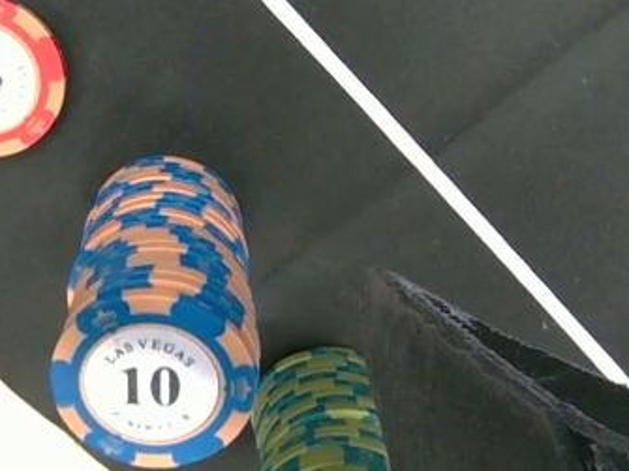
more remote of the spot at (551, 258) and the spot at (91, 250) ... the spot at (551, 258)
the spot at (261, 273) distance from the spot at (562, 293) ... 7.9 centimeters
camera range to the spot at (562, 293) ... 23.4 centimeters
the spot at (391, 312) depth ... 14.0 centimeters
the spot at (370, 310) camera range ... 15.4 centimeters
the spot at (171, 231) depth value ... 16.9 centimeters
